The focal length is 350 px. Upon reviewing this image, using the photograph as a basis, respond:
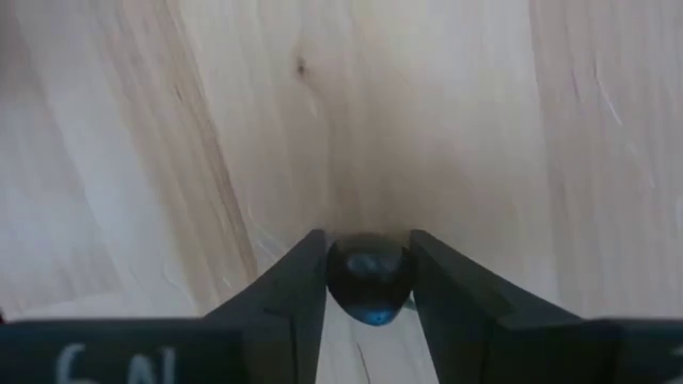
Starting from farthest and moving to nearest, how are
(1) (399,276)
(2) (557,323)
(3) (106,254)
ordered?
(3) (106,254)
(1) (399,276)
(2) (557,323)

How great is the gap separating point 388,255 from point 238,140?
0.056m

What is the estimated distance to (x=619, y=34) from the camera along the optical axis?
9.6cm

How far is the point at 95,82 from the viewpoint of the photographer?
0.337 feet

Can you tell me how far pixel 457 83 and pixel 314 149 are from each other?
4.6 cm

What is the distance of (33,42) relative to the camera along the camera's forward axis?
0.101 m

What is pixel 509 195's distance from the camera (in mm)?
107

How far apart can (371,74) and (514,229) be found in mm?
65

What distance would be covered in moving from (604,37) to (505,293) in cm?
8.2

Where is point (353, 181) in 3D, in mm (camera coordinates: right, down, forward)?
(3, -3, 107)

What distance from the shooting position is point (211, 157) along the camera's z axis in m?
0.107

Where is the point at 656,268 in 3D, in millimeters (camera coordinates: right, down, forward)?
(100, 24, 110)

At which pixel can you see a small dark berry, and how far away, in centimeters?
[368, 280], 9.2 centimeters

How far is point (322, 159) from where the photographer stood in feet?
0.348

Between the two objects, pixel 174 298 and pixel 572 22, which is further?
pixel 174 298

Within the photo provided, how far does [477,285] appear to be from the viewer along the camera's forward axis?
7.1cm

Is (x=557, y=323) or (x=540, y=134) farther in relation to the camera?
(x=540, y=134)

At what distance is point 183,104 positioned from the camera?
10.3 cm
